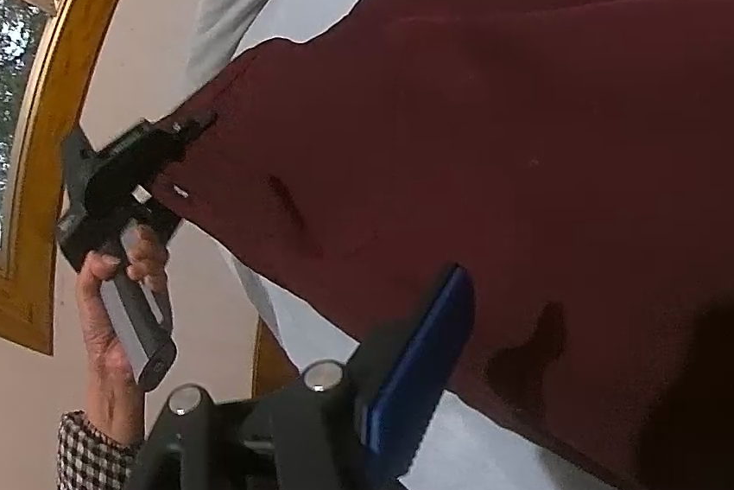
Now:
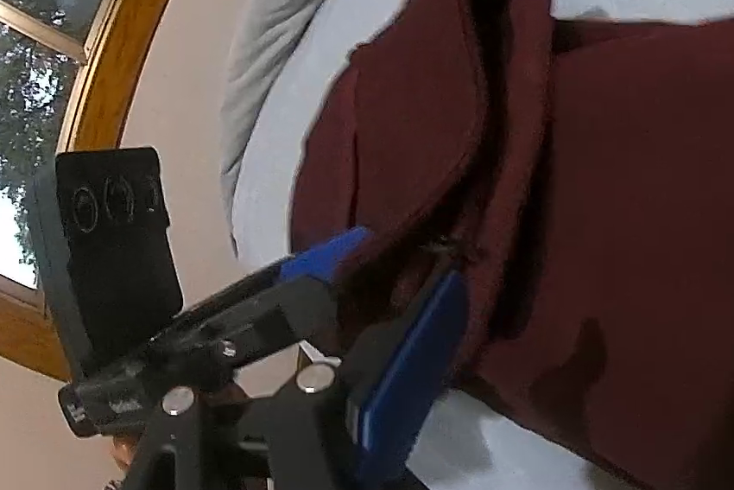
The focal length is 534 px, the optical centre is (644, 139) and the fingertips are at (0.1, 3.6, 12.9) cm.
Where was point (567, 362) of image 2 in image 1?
[526, 342]
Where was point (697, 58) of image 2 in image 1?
[716, 21]
